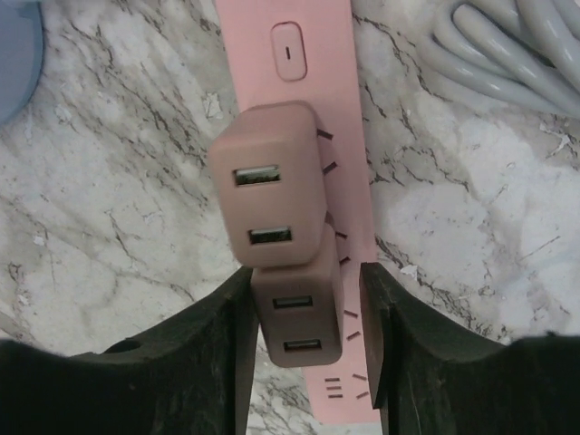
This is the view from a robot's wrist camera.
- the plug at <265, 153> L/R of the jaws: left
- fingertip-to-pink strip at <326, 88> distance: 6.6cm
